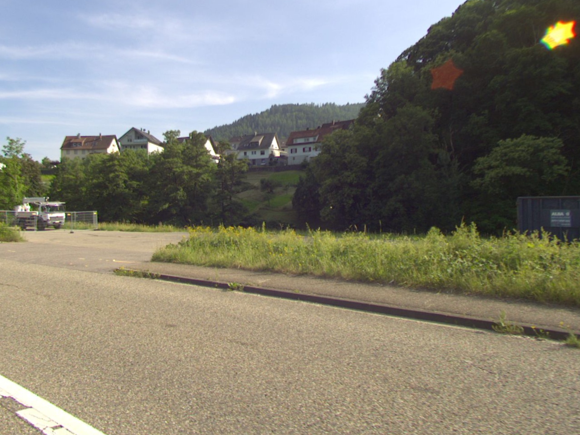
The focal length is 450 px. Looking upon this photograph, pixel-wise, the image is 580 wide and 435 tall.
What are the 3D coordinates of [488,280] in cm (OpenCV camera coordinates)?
(286, 88, 697)

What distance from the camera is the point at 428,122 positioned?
232 feet

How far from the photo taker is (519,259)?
7461mm

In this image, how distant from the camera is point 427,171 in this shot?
8208 cm

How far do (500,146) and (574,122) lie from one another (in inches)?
584

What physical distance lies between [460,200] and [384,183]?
40.8ft

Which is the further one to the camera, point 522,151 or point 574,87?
point 574,87

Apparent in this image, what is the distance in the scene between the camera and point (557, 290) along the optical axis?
647 cm

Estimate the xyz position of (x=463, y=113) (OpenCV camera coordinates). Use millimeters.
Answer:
(27564, -16306, 75935)

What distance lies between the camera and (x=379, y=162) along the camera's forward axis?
78.6 metres

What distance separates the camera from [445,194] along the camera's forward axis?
72.3 metres

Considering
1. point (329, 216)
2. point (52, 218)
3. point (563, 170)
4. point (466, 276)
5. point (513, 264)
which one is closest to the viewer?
point (466, 276)

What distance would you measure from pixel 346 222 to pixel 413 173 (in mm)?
13502

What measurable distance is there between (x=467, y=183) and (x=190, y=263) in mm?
73573

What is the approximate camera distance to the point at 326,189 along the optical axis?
257ft

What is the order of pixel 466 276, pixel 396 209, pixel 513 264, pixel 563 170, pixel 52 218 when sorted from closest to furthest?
1. pixel 466 276
2. pixel 513 264
3. pixel 52 218
4. pixel 563 170
5. pixel 396 209

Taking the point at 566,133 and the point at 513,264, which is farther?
the point at 566,133

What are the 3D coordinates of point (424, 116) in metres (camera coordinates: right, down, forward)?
(20.18, -14.90, 70.77)

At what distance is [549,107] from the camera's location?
73.1m

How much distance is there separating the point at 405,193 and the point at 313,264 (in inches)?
2514

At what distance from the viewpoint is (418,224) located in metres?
71.3

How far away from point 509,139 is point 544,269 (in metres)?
73.9

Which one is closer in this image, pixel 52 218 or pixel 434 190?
pixel 52 218
